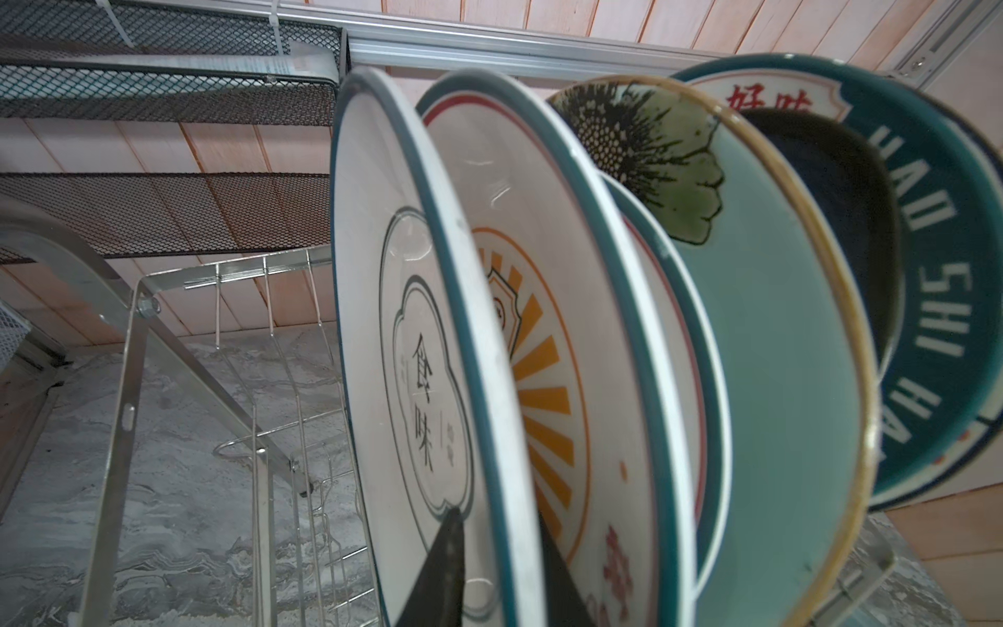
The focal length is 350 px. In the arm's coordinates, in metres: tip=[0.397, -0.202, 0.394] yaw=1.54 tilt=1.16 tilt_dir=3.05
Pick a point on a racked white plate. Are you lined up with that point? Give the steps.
Racked white plate: at (380, 325)
Going straight down, the gripper lands at: (487, 527)
Error right in the picture: about -0.047 m
Error up in the picture: about 0.084 m
Picture right, in the arm's axes = (cos(yaw), sin(yaw)) = (cos(1.54), sin(1.54)) = (0.031, 1.000)
Picture up, in the arm's axes = (-sin(yaw), cos(yaw)) = (-1.000, 0.031)
Move = error right * picture right + error up * picture up = -0.047 * (0.031, 1.000) + 0.084 * (-1.000, 0.031) = (-0.085, -0.044) m
Goal = tip + move = (0.397, -0.202) + (-0.085, -0.044) = (0.312, -0.246) m
Length of the move = sqrt((-0.085)^2 + (-0.044)^2) = 0.096 m
Lined up (within 0.02 m)? 0.096 >= 0.02, so no
